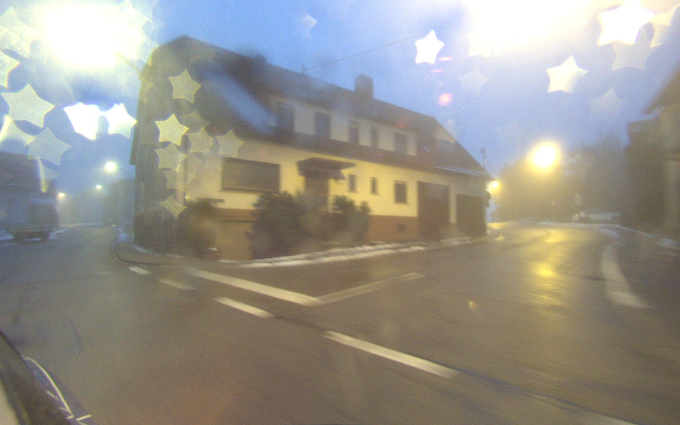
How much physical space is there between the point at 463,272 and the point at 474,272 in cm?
28

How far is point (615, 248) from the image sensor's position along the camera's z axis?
13.2 metres

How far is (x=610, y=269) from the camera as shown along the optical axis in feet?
31.3

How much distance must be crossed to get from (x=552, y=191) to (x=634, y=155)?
27.8 m

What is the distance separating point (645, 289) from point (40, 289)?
12274 millimetres

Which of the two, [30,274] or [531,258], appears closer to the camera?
[30,274]

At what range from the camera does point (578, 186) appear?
127 ft

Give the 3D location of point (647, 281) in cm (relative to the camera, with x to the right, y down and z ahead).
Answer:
(621, 135, 701)

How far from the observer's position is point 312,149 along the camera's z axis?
17.3 metres

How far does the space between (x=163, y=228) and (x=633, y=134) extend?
28135 millimetres

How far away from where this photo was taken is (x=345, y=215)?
15682 millimetres

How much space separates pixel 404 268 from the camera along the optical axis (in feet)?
33.4

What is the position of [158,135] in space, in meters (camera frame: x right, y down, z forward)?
(-8.14, -3.40, 16.33)

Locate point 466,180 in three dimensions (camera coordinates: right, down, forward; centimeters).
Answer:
(949, -219, 2542)

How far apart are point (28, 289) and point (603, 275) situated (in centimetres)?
1333

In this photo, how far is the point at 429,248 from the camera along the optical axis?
16.9m

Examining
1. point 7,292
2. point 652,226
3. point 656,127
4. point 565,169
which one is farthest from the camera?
point 565,169

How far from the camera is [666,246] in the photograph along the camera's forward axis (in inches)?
492

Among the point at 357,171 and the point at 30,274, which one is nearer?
the point at 30,274

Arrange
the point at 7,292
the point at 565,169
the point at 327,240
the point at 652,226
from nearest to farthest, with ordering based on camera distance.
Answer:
1. the point at 7,292
2. the point at 327,240
3. the point at 652,226
4. the point at 565,169

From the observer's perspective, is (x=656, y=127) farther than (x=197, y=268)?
Yes

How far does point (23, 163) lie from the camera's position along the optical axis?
1601 inches

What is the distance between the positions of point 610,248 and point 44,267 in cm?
2009
